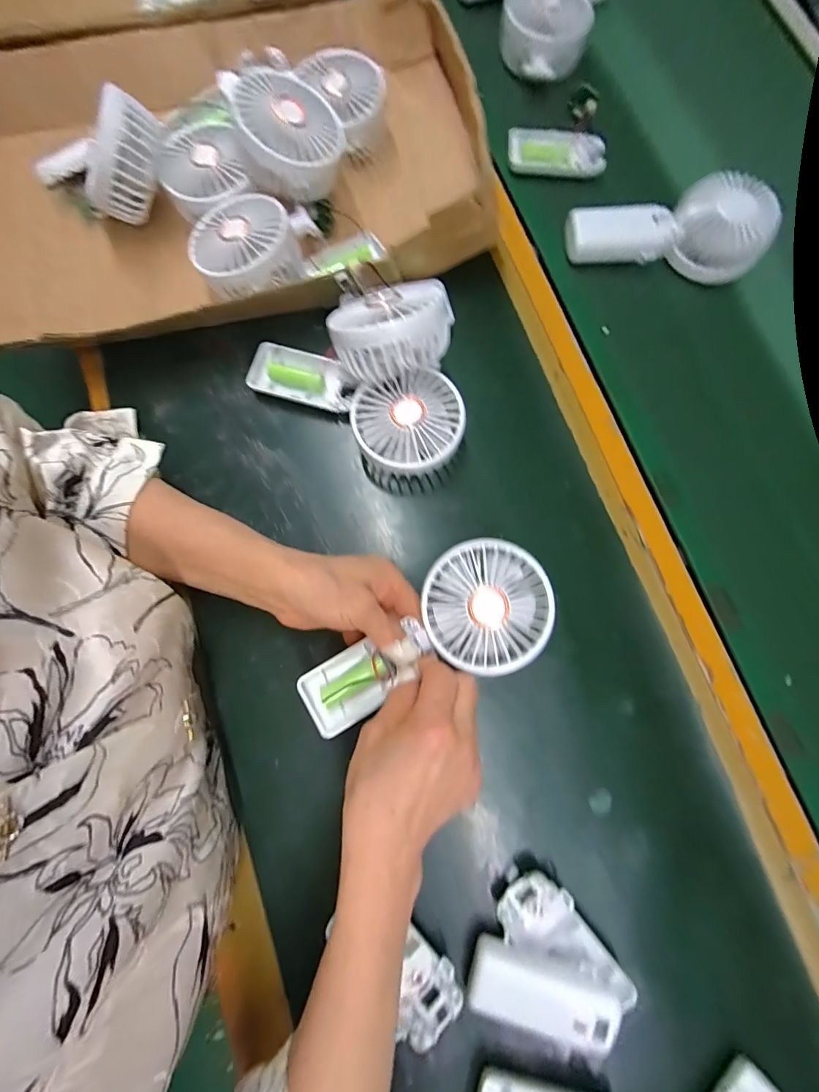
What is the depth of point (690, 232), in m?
0.368
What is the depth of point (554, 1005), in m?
0.260
